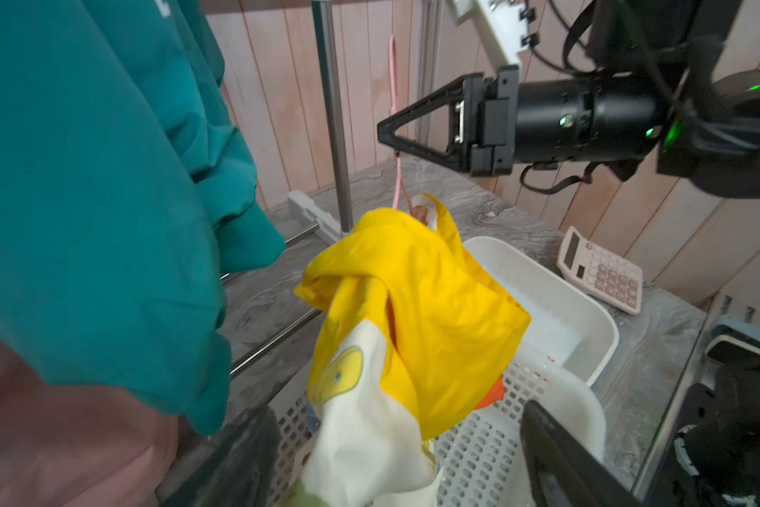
The teal jacket right of the gripper?
A. No B. Yes
Answer: A.
As viewed from the wrist camera, by how much is the teal jacket above or below the gripper's line?
A. 53 millimetres down B. 53 millimetres up
Answer: B.
How far ahead, along the approach direction, is the teal jacket from the gripper fingers?
A. 31 millimetres B. 52 millimetres
Answer: A.
